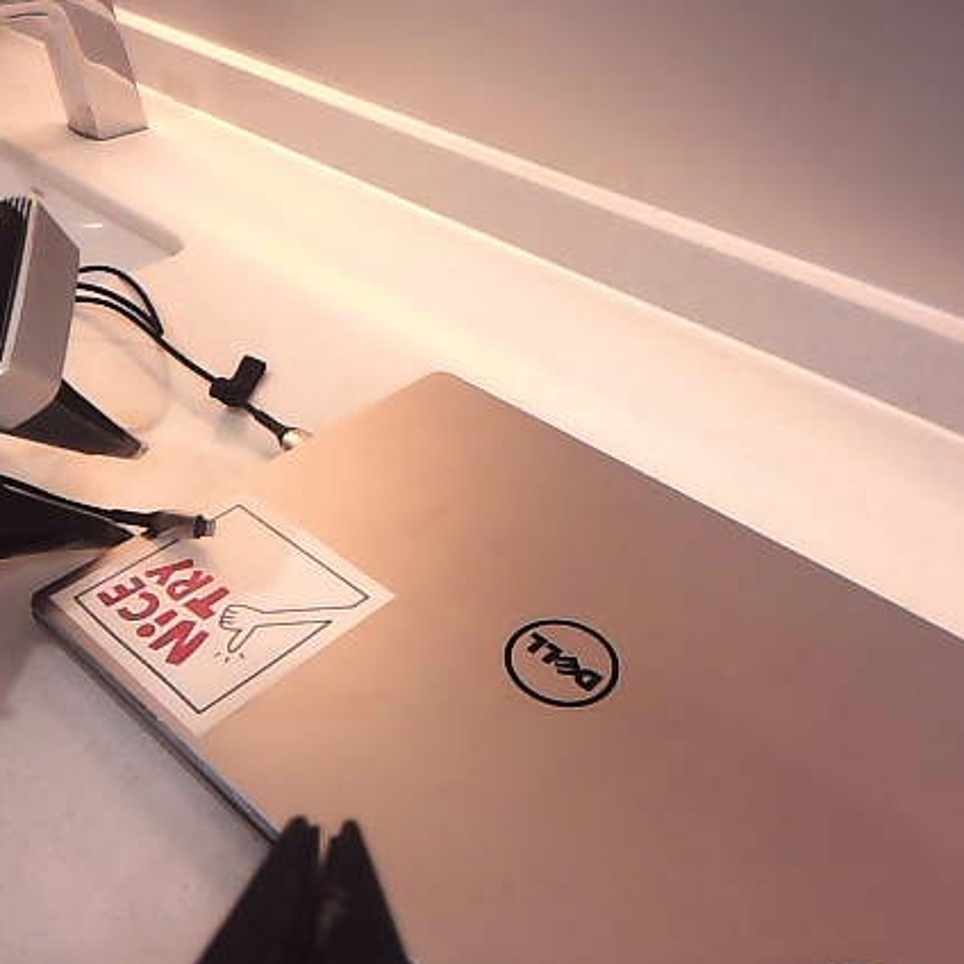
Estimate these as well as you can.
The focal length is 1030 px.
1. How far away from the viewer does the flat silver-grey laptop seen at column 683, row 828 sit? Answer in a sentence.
It's 0.313 metres away.
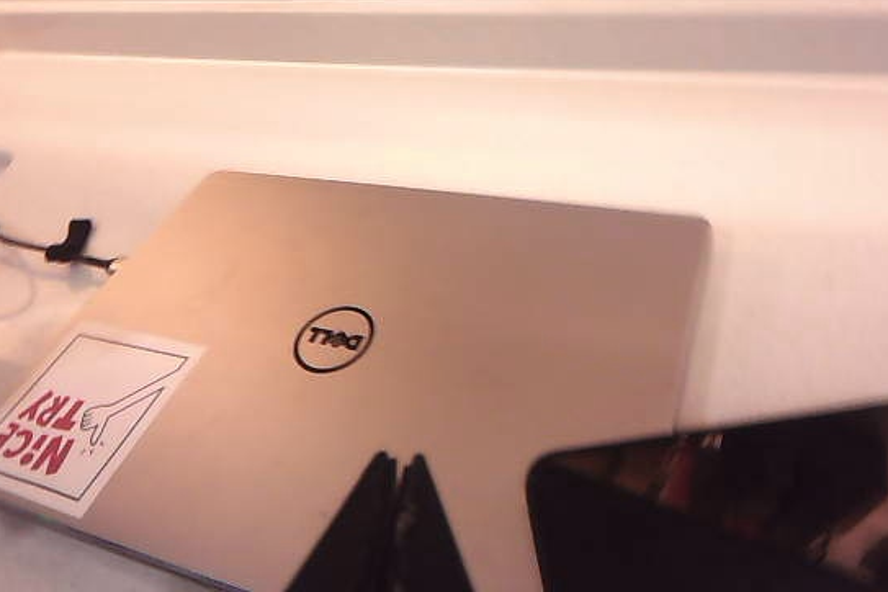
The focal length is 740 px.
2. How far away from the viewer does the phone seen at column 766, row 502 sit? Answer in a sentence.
It's 0.273 metres away.
